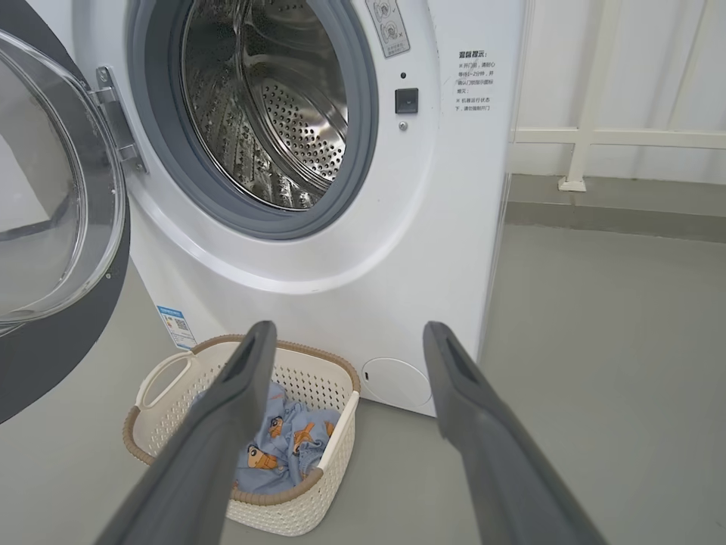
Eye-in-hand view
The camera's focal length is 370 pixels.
Of the spot at pixel x=620, y=429 and the spot at pixel x=625, y=356, the camera is farther from the spot at pixel x=625, y=356.
The distance between the lens and the blue label located at x=178, y=327 is 68 cm.
The z-distance from the camera to the washing machine located at x=338, y=303 is 50 cm.
The washing machine located at x=338, y=303 and the spot at pixel x=680, y=507 sit about 48 cm from each other.
From where the picture was taken, the spot at pixel x=577, y=125 is about 103 cm away.
From the camera's viewpoint, the closer of the spot at pixel x=290, y=514 and the spot at pixel x=622, y=328 is the spot at pixel x=290, y=514.
The spot at pixel x=680, y=507 is at a depth of 45 cm.
From where the picture was taken, the spot at pixel x=358, y=425 is about 57 cm away.
